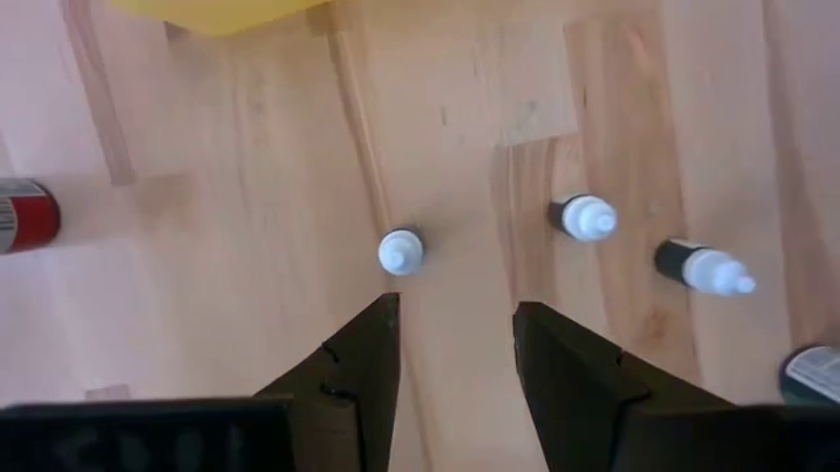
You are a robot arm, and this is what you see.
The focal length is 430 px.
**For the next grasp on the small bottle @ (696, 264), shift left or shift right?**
Right.

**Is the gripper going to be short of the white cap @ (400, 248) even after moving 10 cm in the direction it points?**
No.

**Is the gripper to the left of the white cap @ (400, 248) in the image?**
No.

